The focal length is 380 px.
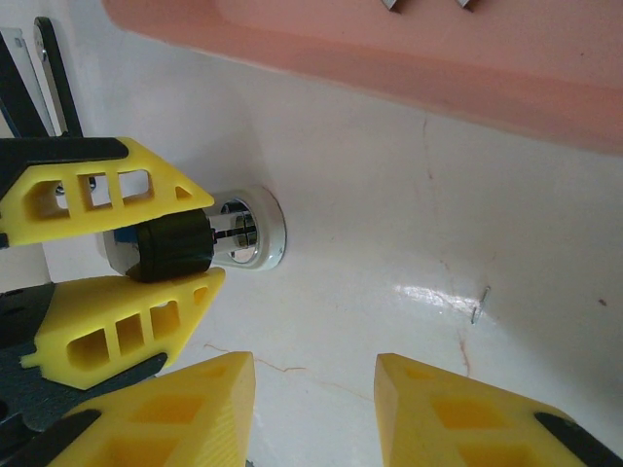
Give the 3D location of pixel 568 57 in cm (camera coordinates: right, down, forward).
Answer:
(5.1, -3.5, 7.5)

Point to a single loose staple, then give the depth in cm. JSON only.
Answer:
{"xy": [479, 303], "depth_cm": 10.3}

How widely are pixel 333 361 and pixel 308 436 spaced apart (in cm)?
5.1

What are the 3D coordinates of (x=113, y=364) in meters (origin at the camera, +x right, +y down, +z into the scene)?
(-0.058, 0.038, 0.111)

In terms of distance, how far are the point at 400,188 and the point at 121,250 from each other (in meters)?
0.103

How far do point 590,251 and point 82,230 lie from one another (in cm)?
12.5

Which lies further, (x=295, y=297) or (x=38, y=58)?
(x=38, y=58)

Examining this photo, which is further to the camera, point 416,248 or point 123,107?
point 123,107

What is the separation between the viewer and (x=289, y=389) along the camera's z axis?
0.179 metres

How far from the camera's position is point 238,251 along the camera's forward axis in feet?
0.537

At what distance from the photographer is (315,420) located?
0.169m

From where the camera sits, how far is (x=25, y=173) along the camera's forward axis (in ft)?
0.307

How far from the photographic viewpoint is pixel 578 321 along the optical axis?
0.087 metres

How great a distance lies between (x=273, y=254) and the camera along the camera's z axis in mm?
159

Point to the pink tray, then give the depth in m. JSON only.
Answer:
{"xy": [409, 58], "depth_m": 0.099}

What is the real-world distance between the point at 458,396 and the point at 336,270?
2.87 inches

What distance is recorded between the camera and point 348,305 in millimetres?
139

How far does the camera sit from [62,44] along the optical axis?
31.0 cm

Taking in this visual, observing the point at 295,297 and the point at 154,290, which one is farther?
the point at 295,297
